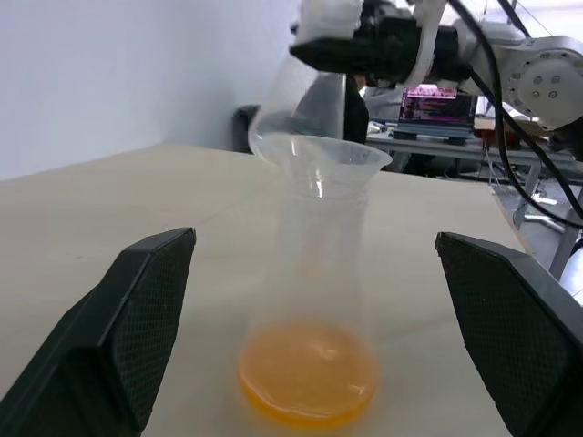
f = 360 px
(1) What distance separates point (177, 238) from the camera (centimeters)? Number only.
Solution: 8.6
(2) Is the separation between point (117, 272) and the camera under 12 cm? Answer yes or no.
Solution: yes
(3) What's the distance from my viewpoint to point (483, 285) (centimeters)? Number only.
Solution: 7.8
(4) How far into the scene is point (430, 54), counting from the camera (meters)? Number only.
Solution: 0.261
